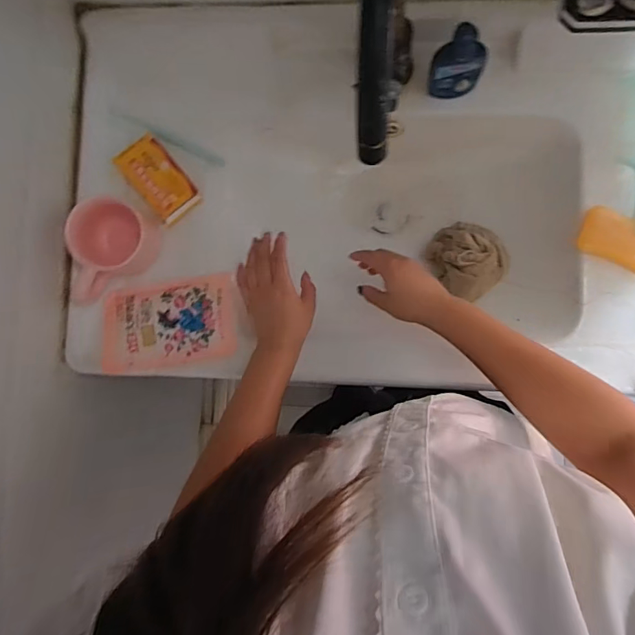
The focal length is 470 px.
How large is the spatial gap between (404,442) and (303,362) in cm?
40.6

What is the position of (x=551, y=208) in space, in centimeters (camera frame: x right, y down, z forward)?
(30.8, -14.4, 59.5)

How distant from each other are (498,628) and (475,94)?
613 millimetres

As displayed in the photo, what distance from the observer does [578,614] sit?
0.609 feet

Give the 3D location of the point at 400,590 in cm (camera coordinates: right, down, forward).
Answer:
(3.7, 12.1, 21.5)

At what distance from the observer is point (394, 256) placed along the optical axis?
53.2cm

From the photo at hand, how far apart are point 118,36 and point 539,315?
0.65 meters

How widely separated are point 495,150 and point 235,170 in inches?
14.05

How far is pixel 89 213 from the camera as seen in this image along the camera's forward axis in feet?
1.88

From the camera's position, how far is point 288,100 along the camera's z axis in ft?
2.11

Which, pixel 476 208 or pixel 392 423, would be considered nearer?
pixel 392 423

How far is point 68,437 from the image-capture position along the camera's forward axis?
64.5cm

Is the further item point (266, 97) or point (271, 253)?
point (266, 97)

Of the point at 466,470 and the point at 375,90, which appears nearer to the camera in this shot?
the point at 466,470

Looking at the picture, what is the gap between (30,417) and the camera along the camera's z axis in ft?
1.86

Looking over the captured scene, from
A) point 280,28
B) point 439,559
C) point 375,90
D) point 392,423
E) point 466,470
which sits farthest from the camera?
point 280,28

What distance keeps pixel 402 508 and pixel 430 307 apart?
0.27m

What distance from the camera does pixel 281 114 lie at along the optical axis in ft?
2.11

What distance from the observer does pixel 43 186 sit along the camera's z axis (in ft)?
1.82

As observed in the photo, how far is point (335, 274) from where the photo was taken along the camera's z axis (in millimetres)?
706

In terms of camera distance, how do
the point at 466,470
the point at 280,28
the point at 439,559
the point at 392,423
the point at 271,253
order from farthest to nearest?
1. the point at 280,28
2. the point at 271,253
3. the point at 392,423
4. the point at 466,470
5. the point at 439,559

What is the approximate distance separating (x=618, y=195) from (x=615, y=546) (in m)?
0.49

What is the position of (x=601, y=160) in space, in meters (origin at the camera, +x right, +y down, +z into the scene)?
(0.355, -0.197, 0.559)
